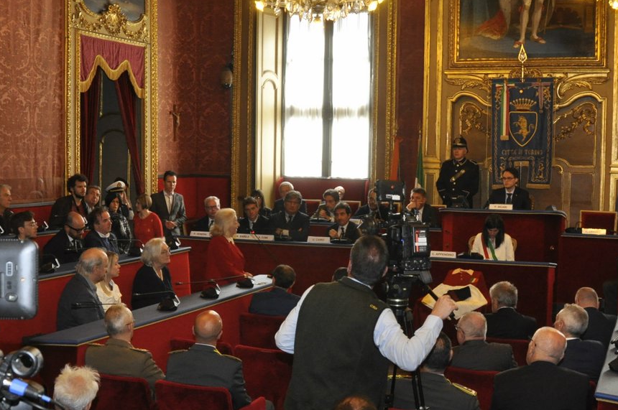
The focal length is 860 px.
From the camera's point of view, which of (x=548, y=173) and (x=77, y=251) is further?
(x=548, y=173)

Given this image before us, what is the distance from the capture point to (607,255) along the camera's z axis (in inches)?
399

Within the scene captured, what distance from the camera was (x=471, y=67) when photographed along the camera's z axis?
1342cm

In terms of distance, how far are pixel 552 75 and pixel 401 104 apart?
7.95 ft

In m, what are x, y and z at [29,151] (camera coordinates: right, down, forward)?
(-3.61, -0.70, 11.13)

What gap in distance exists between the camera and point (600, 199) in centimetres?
1289

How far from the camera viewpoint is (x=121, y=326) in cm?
498

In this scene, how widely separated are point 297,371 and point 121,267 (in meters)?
4.32

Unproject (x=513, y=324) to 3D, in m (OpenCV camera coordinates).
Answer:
(1.47, 0.86, 6.17)

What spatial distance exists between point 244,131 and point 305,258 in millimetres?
5326

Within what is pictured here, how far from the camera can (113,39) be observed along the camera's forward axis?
12.8 m

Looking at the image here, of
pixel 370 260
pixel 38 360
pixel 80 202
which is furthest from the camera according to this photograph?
pixel 80 202

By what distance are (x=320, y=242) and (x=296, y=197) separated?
157cm

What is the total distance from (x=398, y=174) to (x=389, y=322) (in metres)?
9.96

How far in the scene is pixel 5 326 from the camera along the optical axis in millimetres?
6337

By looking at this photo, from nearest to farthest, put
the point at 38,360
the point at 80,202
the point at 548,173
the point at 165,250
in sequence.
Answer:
1. the point at 38,360
2. the point at 165,250
3. the point at 80,202
4. the point at 548,173

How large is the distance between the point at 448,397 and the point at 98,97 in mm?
9446

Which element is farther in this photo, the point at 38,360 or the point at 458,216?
the point at 458,216

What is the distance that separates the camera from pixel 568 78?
13.0 m

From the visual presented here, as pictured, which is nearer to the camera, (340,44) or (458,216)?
(458,216)

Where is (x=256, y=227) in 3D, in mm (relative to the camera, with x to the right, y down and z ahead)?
(-679, 296, 11052)

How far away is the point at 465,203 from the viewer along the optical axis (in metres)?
12.2

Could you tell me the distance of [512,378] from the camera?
4.28m
